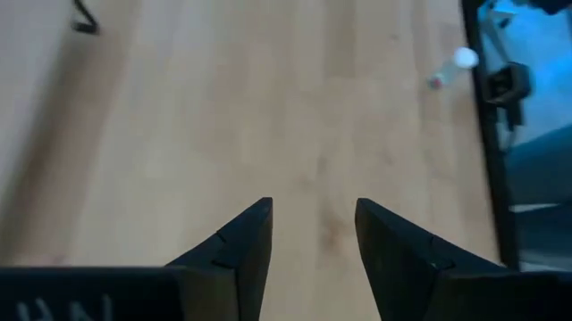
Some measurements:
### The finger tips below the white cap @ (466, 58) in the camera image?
yes

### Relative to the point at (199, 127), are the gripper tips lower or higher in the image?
lower

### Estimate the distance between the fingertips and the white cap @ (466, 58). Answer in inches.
14.0 in

